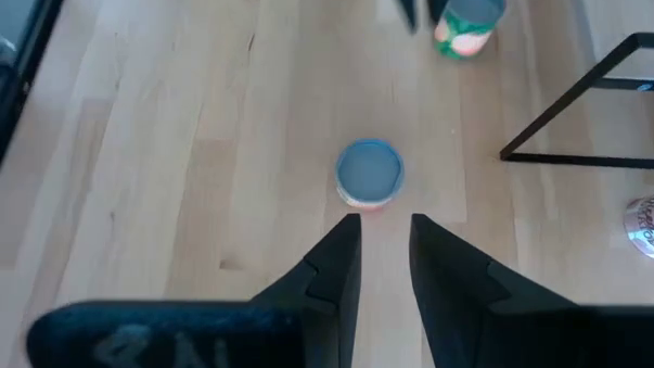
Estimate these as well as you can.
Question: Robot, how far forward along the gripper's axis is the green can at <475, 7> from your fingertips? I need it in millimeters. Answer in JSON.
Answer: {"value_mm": 302}

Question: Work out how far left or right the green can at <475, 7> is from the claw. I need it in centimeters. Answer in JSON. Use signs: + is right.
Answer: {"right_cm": 12.6}

